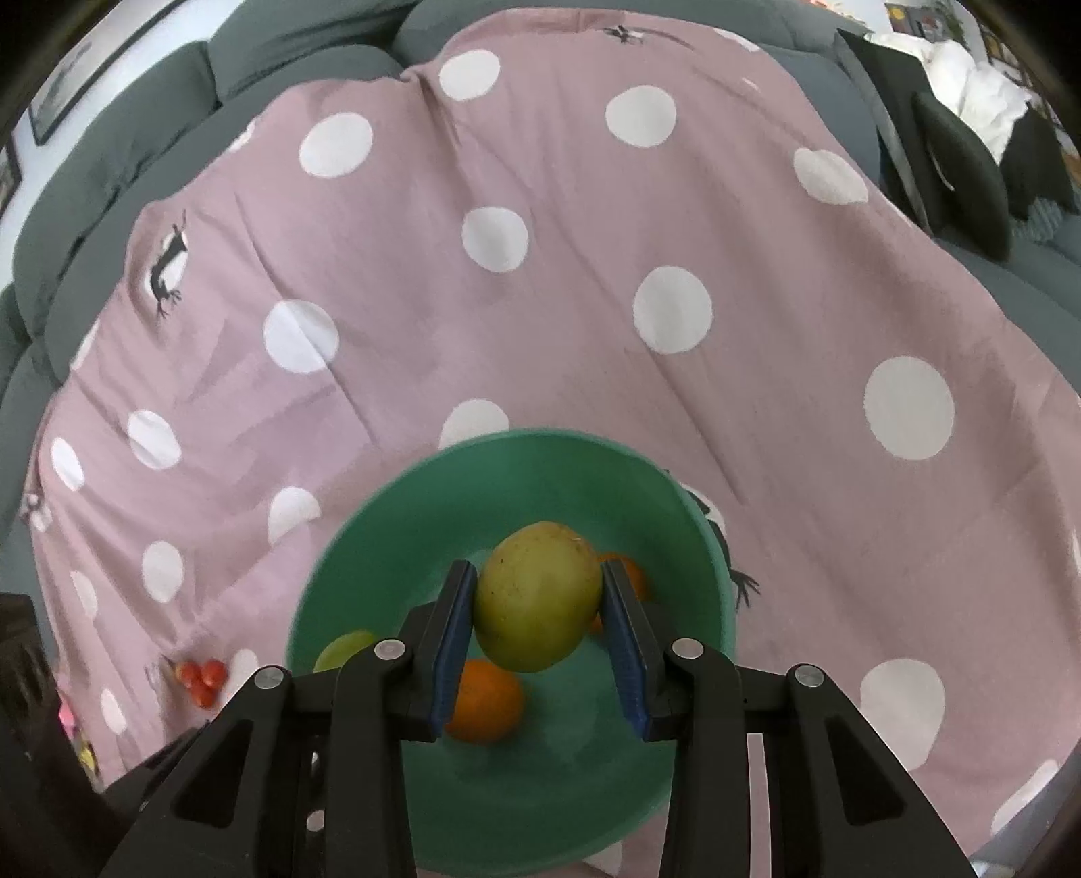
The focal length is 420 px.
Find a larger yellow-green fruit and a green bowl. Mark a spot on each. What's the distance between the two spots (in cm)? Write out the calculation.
Larger yellow-green fruit: at (538, 586), depth ≈ 9.7 cm
Green bowl: at (538, 799), depth ≈ 14.7 cm
Gap across the image ≈ 12.7 cm
Depth gap = 14.7 - 9.7 = 5.0 cm
Distance = √(gap across the image² + depth gap²) = √(12.7² + 5.0²) = 13.6 cm
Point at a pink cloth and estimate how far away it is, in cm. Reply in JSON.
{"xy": [565, 223], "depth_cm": 31.4}
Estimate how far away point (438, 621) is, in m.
0.087
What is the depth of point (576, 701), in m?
0.181
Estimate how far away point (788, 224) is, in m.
0.225
